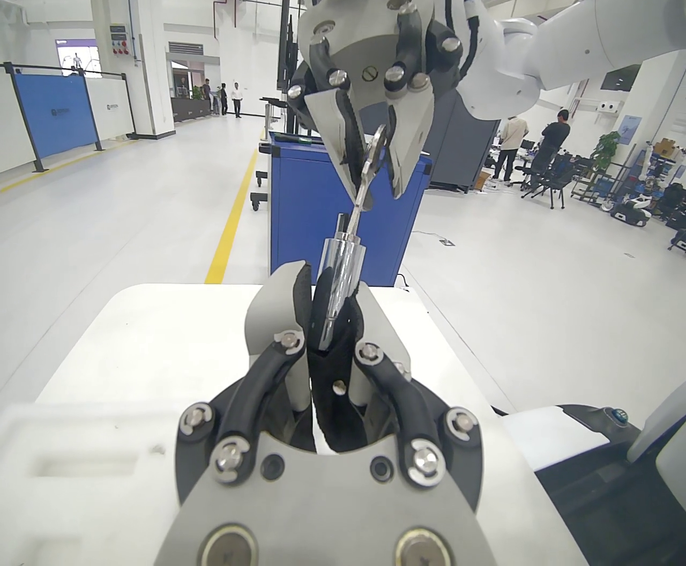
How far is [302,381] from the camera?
0.092 m

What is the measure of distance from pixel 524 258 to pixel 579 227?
7.516 ft

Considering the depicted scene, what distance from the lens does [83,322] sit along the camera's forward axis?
3.758 ft

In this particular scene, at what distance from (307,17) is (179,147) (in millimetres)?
5860

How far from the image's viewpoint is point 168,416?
0.868ft

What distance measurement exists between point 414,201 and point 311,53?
3.480ft

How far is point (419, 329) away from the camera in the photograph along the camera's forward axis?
19.04 inches

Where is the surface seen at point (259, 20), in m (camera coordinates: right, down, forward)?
(-1.539, -5.981, 5.340)

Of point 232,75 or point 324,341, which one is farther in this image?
point 232,75

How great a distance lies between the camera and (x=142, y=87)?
4.233 metres

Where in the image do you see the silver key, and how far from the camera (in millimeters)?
[370,166], 113 millimeters

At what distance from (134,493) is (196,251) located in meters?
1.801

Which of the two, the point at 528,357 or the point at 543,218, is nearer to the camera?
the point at 528,357

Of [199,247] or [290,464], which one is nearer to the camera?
[290,464]

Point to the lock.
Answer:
[341, 268]

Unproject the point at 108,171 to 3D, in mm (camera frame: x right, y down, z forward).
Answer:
(-2775, -1459, 3066)

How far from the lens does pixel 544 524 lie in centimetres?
24.2

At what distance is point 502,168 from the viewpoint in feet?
18.157

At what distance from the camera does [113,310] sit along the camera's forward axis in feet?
1.391

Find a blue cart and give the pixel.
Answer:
(315, 214)
